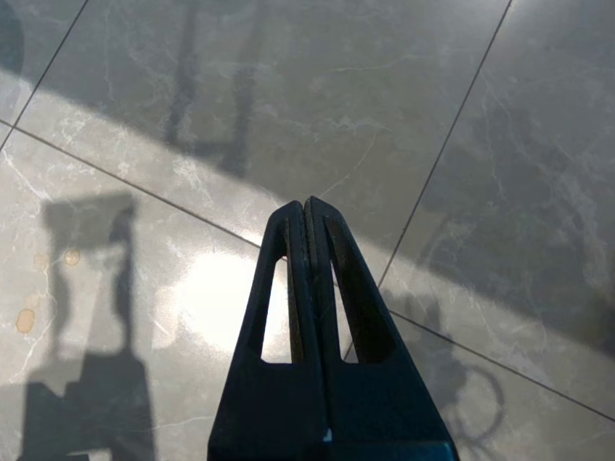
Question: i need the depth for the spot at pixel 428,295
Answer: around 63.7 cm

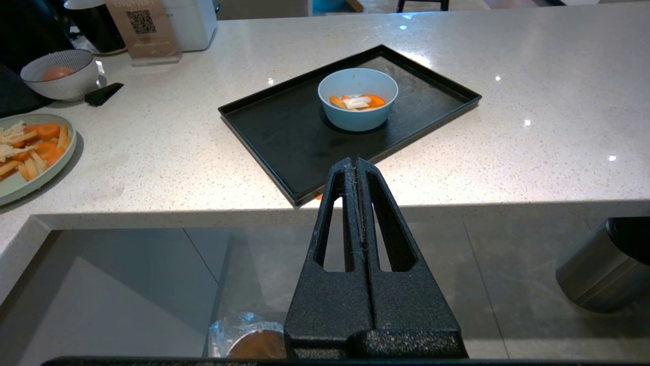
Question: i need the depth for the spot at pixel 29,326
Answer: around 44.1 cm

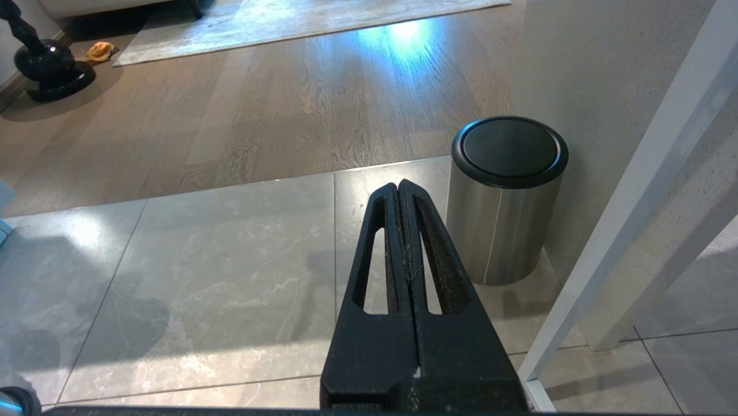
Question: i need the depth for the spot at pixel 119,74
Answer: around 173.6 cm

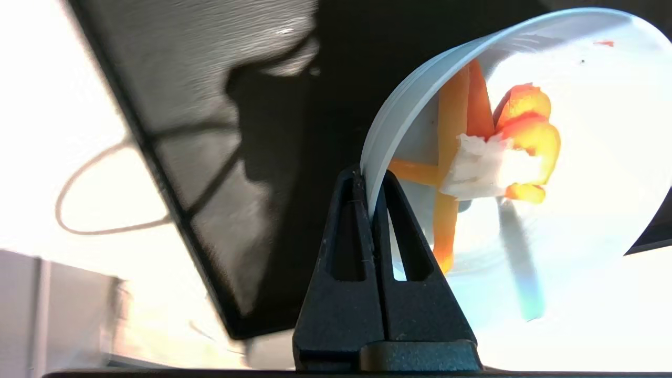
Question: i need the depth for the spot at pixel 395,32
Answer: around 17.6 cm

